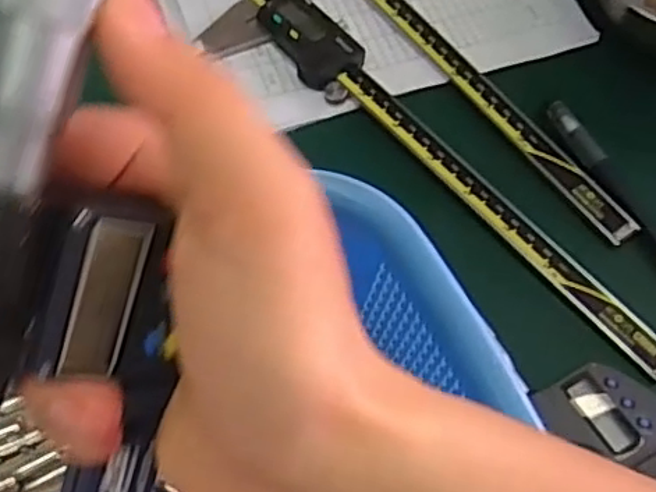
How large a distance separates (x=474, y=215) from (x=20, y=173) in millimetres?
259

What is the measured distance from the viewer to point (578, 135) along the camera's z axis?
1.270 feet

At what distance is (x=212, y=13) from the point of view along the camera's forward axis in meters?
0.42

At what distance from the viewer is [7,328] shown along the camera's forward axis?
0.16m

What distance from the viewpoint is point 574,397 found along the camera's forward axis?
0.31 meters

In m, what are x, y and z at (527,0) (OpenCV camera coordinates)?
(0.111, -0.137, 0.436)

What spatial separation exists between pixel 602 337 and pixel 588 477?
0.575ft

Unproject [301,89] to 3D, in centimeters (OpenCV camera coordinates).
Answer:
(-1.4, -8.1, 40.2)

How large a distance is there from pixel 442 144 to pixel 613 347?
0.412 feet

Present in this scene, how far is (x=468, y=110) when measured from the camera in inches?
15.70

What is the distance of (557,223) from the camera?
14.57 inches

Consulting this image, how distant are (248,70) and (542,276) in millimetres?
183

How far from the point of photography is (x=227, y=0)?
428 mm

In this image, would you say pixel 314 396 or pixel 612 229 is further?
pixel 612 229

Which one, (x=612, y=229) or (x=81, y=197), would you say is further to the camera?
(x=612, y=229)

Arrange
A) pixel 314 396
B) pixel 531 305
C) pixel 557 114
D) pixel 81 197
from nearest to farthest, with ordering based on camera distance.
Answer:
1. pixel 314 396
2. pixel 81 197
3. pixel 531 305
4. pixel 557 114

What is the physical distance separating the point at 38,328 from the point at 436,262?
0.15 meters

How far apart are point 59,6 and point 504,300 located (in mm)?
267

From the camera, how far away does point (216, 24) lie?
1.372ft

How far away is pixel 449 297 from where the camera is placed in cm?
27.1

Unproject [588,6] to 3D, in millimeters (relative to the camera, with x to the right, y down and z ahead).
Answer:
(142, -131, 428)

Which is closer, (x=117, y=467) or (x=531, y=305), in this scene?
(x=117, y=467)

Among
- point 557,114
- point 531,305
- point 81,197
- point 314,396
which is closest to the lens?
point 314,396
